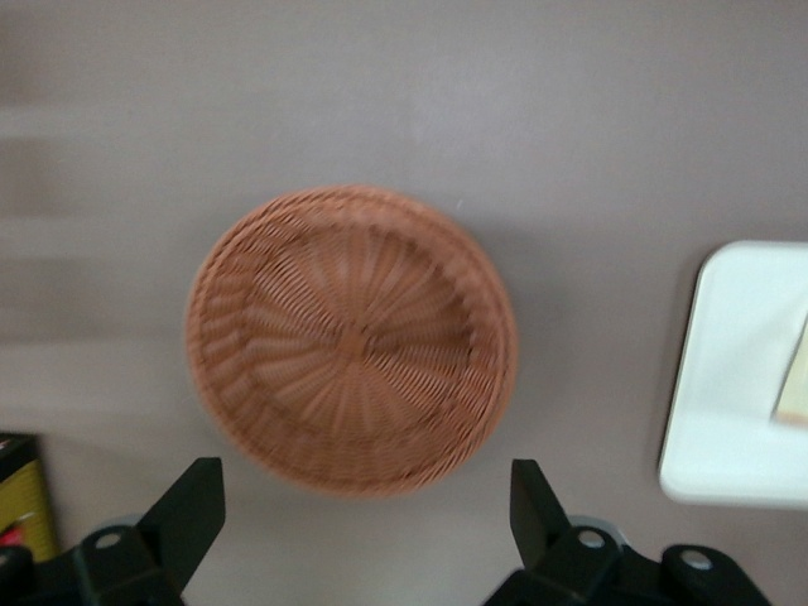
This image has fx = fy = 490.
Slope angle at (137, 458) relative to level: 0 degrees
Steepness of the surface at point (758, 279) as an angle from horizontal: 1 degree
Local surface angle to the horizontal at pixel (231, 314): 57 degrees
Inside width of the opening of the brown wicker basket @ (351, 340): 27 cm
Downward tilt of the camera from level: 74 degrees
